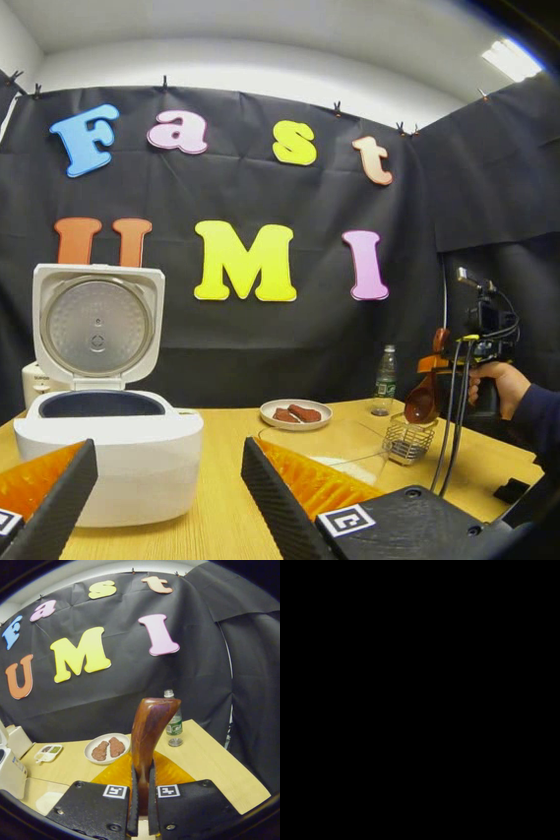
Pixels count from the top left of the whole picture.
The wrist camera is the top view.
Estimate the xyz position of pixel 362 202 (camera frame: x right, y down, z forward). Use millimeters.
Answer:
(351, -353, 1219)

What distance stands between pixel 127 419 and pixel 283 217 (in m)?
0.94

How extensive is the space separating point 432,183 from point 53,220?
1.59 metres

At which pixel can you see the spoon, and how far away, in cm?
(423,402), 48.6 cm

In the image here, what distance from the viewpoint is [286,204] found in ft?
3.65

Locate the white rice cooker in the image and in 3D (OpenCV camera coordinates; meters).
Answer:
(106, 458), at (-0.155, 0.199, 0.222)

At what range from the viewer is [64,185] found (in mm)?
814

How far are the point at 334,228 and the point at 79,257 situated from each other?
0.89 meters

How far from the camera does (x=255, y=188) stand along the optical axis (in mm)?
1078

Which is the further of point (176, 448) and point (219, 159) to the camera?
point (219, 159)

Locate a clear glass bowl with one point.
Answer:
(333, 443)

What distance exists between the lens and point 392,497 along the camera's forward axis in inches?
2.90

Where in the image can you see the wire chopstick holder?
(408, 440)

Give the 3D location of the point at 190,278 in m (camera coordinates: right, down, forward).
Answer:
(-0.278, -0.008, 0.950)

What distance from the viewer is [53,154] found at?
80.3 cm

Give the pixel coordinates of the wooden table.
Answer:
(185, 558)

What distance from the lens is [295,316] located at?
3.432 feet

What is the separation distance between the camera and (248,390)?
3.114 ft

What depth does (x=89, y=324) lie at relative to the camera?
1.441ft

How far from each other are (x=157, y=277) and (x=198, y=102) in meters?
0.96

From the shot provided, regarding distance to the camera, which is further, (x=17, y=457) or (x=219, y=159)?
(x=219, y=159)

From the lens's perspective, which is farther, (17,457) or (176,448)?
(17,457)
